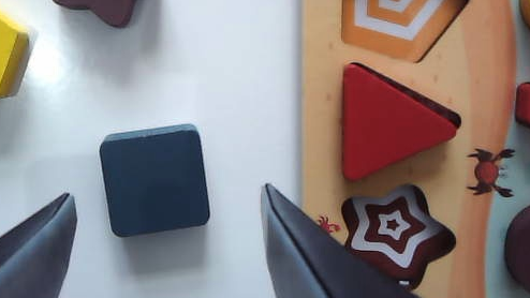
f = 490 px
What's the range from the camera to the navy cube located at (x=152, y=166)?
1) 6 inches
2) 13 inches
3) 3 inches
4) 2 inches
1
